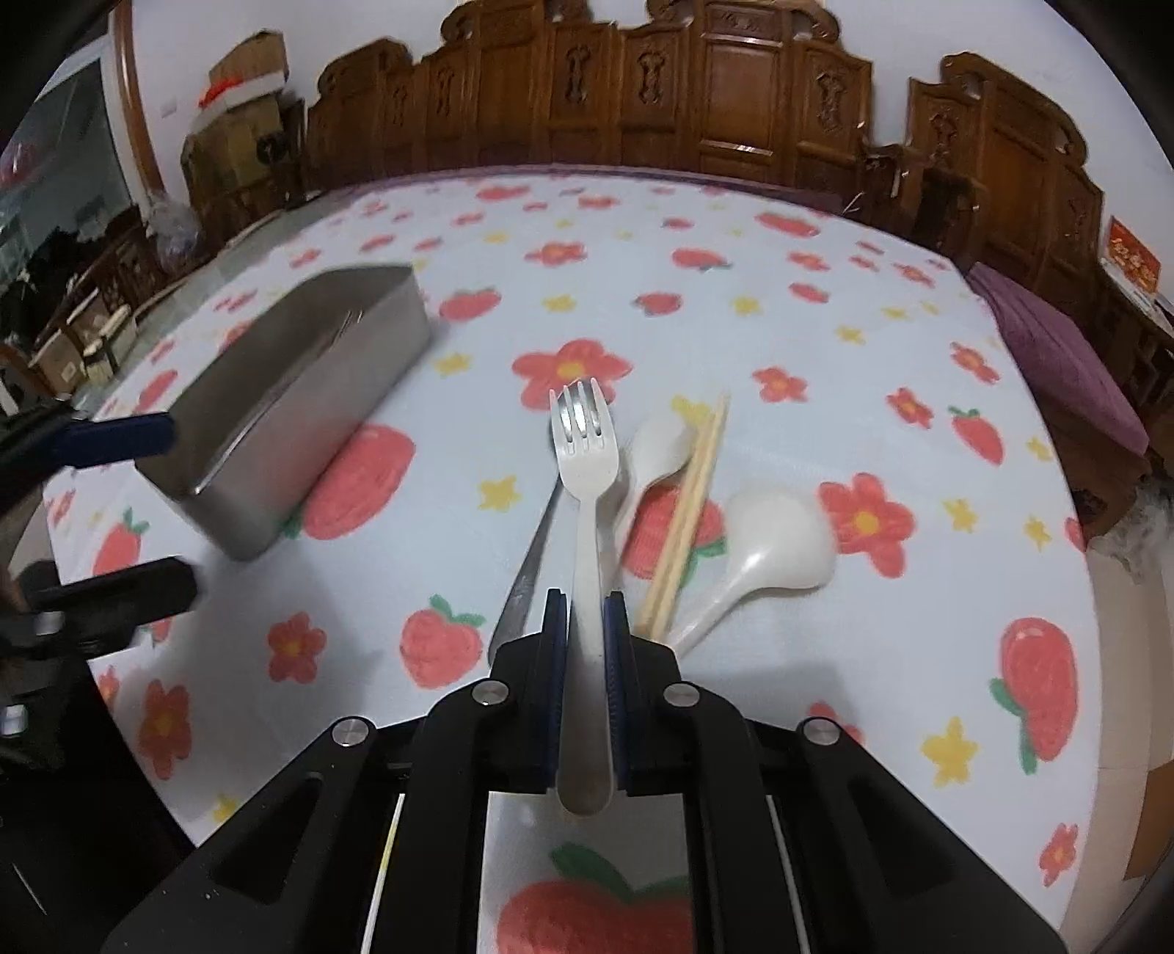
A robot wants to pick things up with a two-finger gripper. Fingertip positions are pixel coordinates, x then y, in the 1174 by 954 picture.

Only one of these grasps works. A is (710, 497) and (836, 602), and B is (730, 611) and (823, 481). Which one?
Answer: A

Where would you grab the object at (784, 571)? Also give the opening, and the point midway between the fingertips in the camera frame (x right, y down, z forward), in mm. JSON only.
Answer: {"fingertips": [[721, 475], [807, 632]], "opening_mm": 81, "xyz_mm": [74, 22, 176]}

